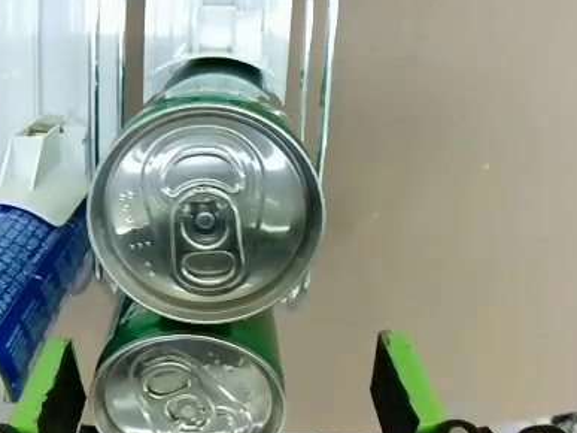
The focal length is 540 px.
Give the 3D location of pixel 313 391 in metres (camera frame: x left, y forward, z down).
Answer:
(-0.016, 0.317, 0.106)

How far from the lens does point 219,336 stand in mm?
129

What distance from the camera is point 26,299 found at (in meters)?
0.151

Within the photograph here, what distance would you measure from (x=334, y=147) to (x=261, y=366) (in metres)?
0.149

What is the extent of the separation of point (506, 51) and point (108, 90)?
0.194 metres

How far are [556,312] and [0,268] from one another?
0.312m

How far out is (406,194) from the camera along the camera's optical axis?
27.4 centimetres

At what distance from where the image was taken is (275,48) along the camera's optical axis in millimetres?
233

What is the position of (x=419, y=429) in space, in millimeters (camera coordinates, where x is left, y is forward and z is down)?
(-29, 111, 46)

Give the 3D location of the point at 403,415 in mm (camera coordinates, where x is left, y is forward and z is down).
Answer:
(-28, 123, 48)

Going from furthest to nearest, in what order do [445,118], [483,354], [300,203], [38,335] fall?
[483,354], [445,118], [38,335], [300,203]

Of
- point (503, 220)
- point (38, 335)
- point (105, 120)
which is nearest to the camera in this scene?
point (38, 335)

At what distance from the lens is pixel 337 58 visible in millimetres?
244

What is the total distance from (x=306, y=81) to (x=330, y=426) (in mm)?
215

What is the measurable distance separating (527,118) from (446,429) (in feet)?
0.670

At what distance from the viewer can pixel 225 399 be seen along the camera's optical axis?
13.4 cm

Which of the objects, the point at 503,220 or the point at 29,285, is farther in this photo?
the point at 503,220

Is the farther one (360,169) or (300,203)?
(360,169)

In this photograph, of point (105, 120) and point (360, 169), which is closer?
point (105, 120)

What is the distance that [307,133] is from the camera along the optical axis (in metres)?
0.256

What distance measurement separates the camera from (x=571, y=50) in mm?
254

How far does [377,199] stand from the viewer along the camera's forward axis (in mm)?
273

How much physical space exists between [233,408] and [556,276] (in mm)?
247
